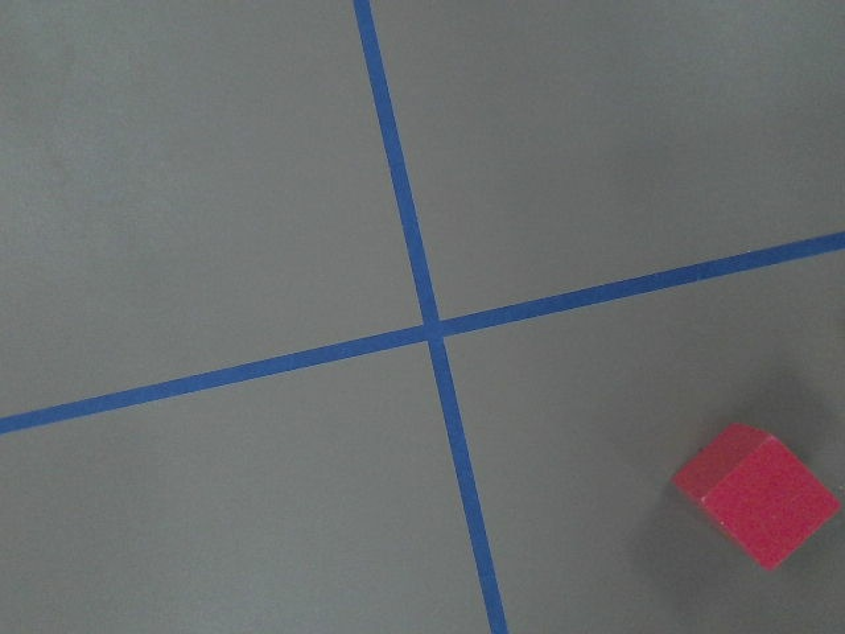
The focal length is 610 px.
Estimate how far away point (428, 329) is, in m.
0.369
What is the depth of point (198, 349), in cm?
38.0
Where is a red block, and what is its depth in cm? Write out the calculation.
Location: (749, 482)
Endpoints: (722, 527), (794, 455)
Apparent size = √((794 − 722)² + (527 − 455)²) = 102 px
Actual size ≈ 5.0 cm
Depth = focal length × actual size ÷ apparent size = 610 × 5.0 ÷ 102 = 29.9 cm
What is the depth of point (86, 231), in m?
0.387
